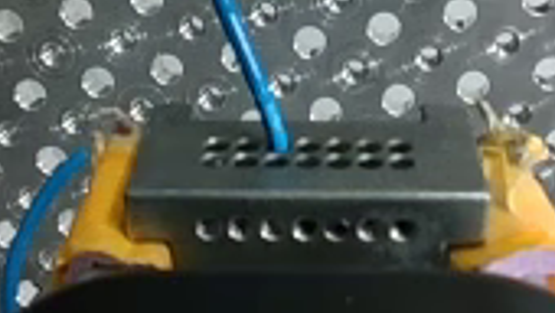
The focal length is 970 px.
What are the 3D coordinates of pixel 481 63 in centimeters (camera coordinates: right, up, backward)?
(5.4, 2.5, -25.6)

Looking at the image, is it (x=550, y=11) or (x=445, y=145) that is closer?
(x=445, y=145)

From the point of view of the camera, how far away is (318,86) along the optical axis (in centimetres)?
26.4

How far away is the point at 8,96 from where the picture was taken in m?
0.276

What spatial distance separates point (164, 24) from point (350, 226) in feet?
0.511

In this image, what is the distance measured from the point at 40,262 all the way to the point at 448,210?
0.659 ft

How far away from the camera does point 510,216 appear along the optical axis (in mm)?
121

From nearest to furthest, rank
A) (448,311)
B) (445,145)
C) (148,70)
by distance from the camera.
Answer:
(448,311), (445,145), (148,70)

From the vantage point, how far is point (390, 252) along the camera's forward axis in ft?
0.392

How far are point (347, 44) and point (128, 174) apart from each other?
0.140 m

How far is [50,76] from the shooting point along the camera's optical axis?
27.2 centimetres

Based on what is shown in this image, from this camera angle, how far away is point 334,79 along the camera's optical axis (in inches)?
10.33

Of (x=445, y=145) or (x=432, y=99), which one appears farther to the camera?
(x=432, y=99)

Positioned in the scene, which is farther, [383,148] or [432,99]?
[432,99]

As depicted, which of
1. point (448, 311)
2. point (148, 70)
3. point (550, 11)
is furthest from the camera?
point (148, 70)

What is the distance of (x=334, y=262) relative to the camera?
0.120 m

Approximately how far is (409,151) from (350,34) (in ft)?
0.445

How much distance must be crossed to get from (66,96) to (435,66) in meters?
0.102

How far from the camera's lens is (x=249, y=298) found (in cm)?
8.7

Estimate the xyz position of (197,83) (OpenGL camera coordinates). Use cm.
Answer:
(-2.2, 2.0, -26.8)

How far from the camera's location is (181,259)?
121mm

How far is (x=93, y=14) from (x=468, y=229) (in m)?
0.170

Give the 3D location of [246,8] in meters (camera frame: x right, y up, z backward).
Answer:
(-0.008, 0.039, -0.258)
